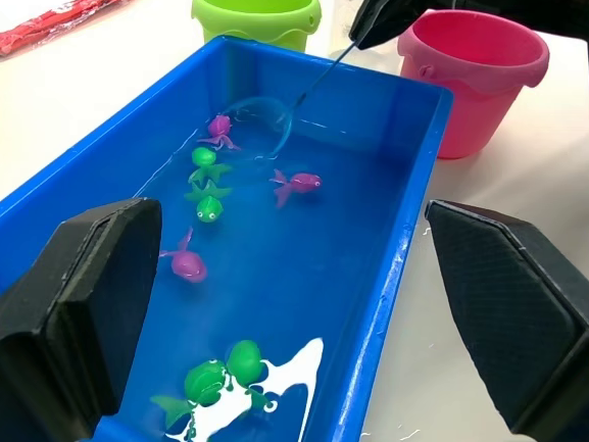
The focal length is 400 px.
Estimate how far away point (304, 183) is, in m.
0.293
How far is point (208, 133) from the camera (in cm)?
32.8
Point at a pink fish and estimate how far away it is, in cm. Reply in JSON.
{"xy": [188, 264], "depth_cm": 23.9}
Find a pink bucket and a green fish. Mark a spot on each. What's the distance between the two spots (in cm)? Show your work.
Pink bucket: pixel (485, 75), depth ~ 27.9 cm
Green fish: pixel (208, 208), depth ~ 27.0 cm
Difference in the image plane ~ 21.6 cm
Depth difference = 27.9 - 27.0 = 0.9 cm
Total distance = sqrt(difference in the image plane**2 + depth difference**2) = sqrt(21.6**2 + 0.9**2) = 21.6 cm
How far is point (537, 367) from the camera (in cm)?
6.2
